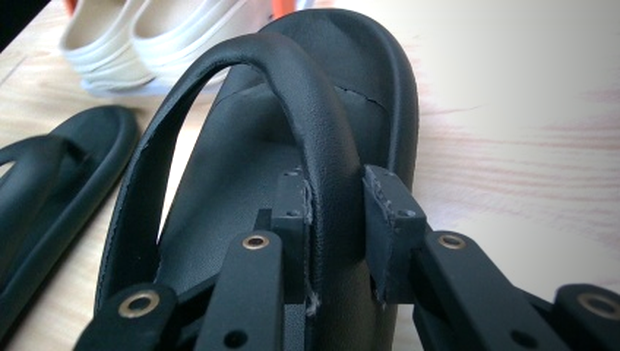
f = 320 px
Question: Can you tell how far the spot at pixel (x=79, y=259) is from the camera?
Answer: Depth: 9.2 inches.

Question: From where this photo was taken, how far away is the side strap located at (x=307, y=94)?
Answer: 3.8 inches.

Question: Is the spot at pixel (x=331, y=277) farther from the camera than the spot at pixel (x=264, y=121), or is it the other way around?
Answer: My answer is the spot at pixel (x=264, y=121).

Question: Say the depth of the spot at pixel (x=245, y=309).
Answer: Close to 2.1 inches.

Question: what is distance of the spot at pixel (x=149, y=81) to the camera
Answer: That's 11.7 inches.

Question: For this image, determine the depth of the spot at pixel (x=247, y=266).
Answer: Roughly 2.5 inches.

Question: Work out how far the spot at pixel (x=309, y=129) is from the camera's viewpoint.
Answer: 3.7 inches or so.

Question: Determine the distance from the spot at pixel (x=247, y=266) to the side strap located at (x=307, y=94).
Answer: Somewhere around 2.2 inches.

